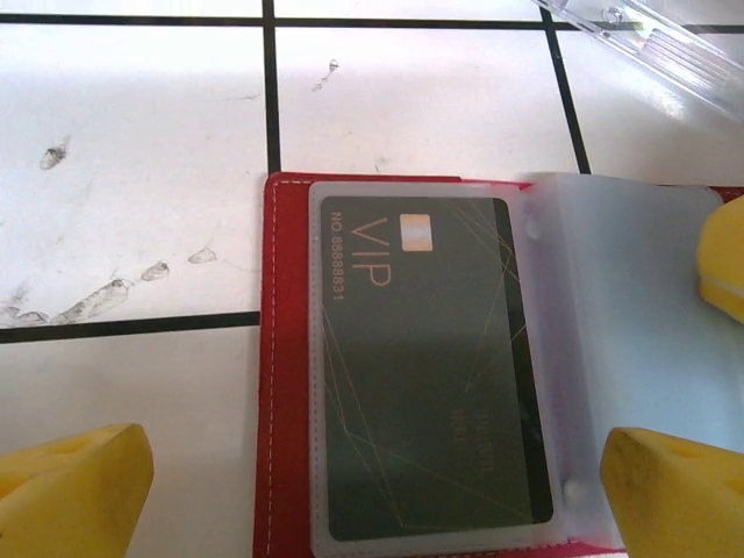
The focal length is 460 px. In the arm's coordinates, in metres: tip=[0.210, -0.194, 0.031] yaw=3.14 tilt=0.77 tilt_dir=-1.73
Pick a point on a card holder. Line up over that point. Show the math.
Card holder: pixel (285, 385)
Going straight down, the gripper lands at: (365, 444)
Gap right in the image ≈ -0.020 m
Gap up in the image ≈ 0.015 m
Image right, in the arm's axes = (cos(yaw), sin(yaw)) = (cos(3.14), sin(3.14)) = (-1.000, 0.002)
Image up, in the arm's axes = (-sin(yaw), cos(yaw)) = (-0.002, -1.000)
Move = gap right * image right + gap up * image up = -0.020 * (-1.000, 0.002) + 0.015 * (-0.002, -1.000) = (0.020, -0.015) m
New position = tip + move = (0.210, -0.194) + (0.020, -0.015) = (0.230, -0.209) m
Length of the move = sqrt(0.020^2 + (-0.015)^2) = 0.025 m
Lined up before the move (within 0.02 m)? 0.025 >= 0.02, so no
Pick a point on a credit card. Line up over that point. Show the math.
Credit card: pixel (430, 372)
Going straight down, the gripper lands at: (365, 444)
Gap right in the image ≈ 0.016 m
Gap up in the image ≈ 0.017 m
Image right, in the arm's axes = (cos(yaw), sin(yaw)) = (cos(3.14), sin(3.14)) = (-1.000, 0.002)
Image up, in the arm's axes = (-sin(yaw), cos(yaw)) = (-0.002, -1.000)
Move = gap right * image right + gap up * image up = 0.016 * (-1.000, 0.002) + 0.017 * (-0.002, -1.000) = (-0.016, -0.017) m
New position = tip + move = (0.210, -0.194) + (-0.016, -0.017) = (0.194, -0.211) m
Length of the move = sqrt((-0.016)^2 + (-0.017)^2) = 0.023 m
Lined up before the move (within 0.02 m)? 0.023 >= 0.02, so no
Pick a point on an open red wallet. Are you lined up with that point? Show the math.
Open red wallet: pixel (285, 350)
Going straight down, the gripper lands at: (365, 444)
Gap right in the image ≈ -0.021 m
Gap up in the image ≈ 0.023 m
Image right, in the arm's axes = (cos(yaw), sin(yaw)) = (cos(3.14), sin(3.14)) = (-1.000, 0.002)
Image up, in the arm's axes = (-sin(yaw), cos(yaw)) = (-0.002, -1.000)
Move = gap right * image right + gap up * image up = -0.021 * (-1.000, 0.002) + 0.023 * (-0.002, -1.000) = (0.021, -0.023) m
New position = tip + move = (0.210, -0.194) + (0.021, -0.023) = (0.231, -0.217) m
Length of the move = sqrt(0.021^2 + (-0.023)^2) = 0.031 m
Lined up (within 0.02 m)? 0.031 >= 0.02, so no
